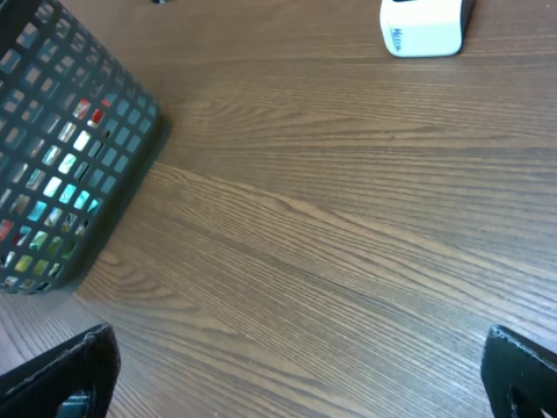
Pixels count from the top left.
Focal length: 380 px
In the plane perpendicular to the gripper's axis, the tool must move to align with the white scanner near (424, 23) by 134 mm right and 84 mm up.
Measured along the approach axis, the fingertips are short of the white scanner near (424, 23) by 380 mm.
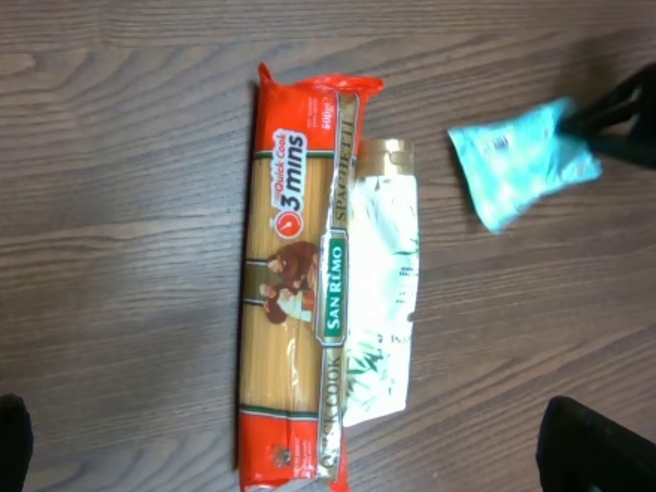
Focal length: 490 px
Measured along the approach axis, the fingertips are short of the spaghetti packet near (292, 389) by 189 mm.
